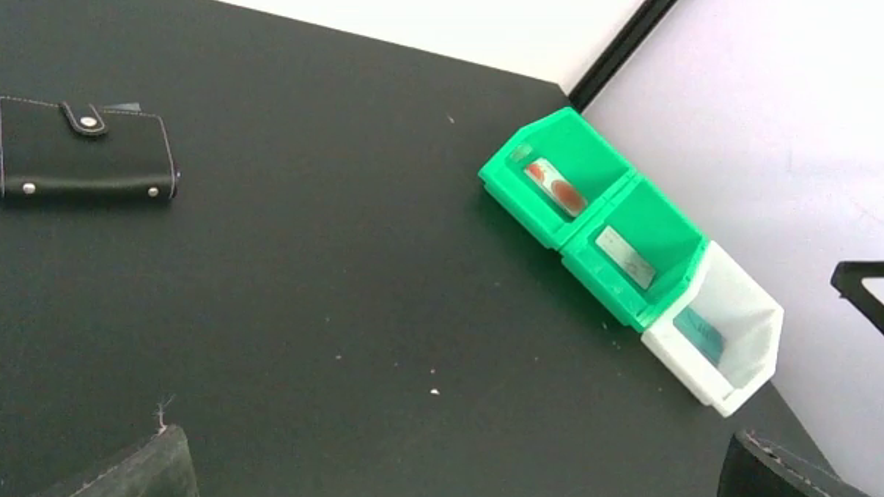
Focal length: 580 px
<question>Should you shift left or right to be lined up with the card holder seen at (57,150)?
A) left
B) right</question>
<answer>A)</answer>
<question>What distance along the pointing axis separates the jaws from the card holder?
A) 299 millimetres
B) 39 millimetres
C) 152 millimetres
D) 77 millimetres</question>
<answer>A)</answer>
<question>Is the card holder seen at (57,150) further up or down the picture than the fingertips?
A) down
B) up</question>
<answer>B)</answer>
